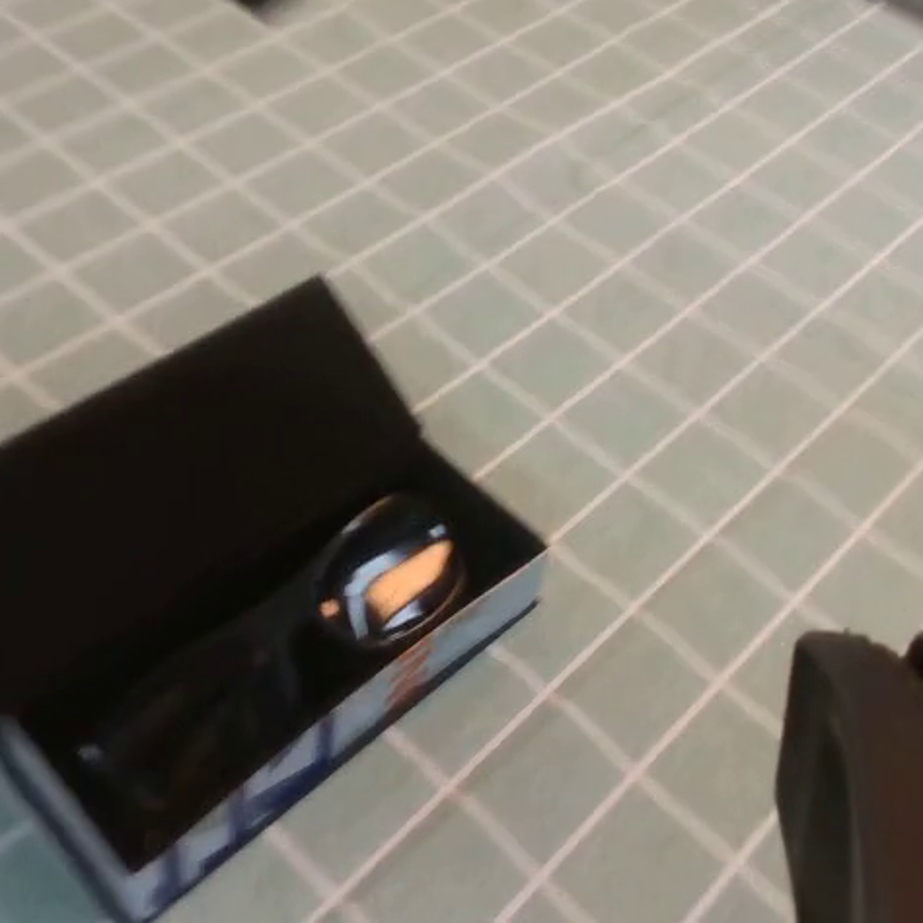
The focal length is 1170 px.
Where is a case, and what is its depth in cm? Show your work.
Pixel: (148, 495)
Opposite edges: (66, 409), (349, 758)
Apparent size = √((349 − 66)² + (758 − 409)²) = 449 px
Real size ≈ 13.5 cm
Depth = focal length × real size / apparent size = 1170 × 13.5 / 449 = 35.2 cm
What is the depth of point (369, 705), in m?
0.346
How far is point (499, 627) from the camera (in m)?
0.387
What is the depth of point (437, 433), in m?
0.450
